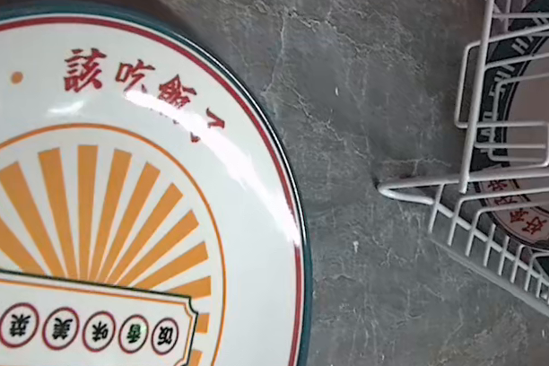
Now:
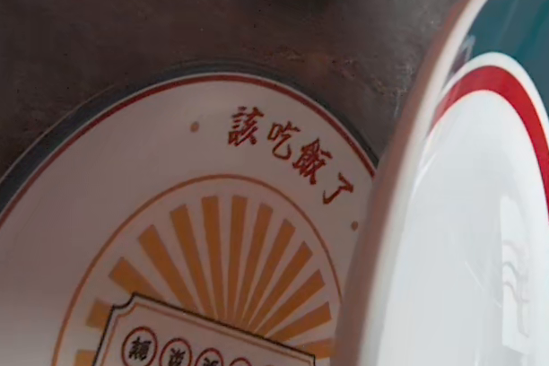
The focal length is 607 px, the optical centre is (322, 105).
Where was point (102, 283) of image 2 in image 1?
out of view
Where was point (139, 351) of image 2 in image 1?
out of view
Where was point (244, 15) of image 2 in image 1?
out of view
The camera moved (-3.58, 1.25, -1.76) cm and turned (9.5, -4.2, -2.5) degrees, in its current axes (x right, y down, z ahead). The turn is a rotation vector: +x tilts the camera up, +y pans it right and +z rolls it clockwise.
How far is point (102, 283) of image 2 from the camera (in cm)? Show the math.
Same point in image 1: out of view, so can't triangulate
Estimated depth: about 18.0 cm
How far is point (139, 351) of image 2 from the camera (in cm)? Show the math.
Same point in image 1: out of view, so can't triangulate
Estimated depth: about 18.9 cm
